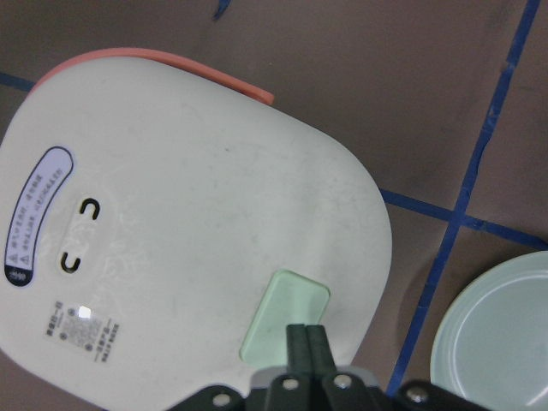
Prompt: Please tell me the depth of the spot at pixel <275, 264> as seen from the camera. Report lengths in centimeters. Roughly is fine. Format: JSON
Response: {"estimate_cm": 16}

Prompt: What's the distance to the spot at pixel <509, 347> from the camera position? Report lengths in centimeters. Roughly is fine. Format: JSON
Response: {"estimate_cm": 34}

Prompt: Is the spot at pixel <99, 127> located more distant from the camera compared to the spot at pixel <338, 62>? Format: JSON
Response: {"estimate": false}

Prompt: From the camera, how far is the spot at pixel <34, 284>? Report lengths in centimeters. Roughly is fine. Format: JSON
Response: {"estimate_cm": 17}

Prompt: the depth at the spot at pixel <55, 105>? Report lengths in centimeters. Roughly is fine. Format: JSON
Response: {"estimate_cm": 17}

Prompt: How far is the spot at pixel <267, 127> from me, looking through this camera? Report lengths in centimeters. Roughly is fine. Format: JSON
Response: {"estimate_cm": 17}

